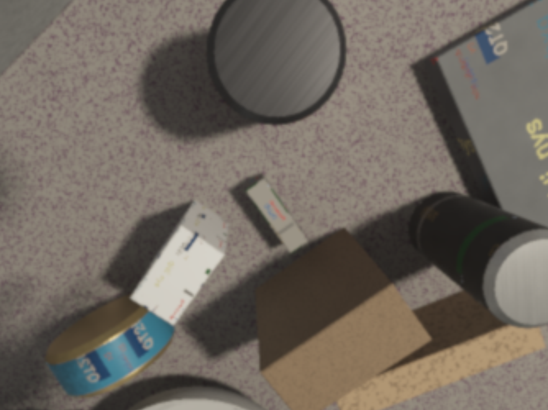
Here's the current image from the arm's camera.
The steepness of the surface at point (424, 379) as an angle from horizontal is 0 deg.
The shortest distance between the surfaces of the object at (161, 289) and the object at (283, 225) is 1 in.
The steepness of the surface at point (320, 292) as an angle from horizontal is 90 deg.
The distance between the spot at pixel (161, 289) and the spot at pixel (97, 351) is 2 in.
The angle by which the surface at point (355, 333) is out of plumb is 90 deg.
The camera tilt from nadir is 11 deg.
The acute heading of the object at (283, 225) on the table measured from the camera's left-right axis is 55 deg.
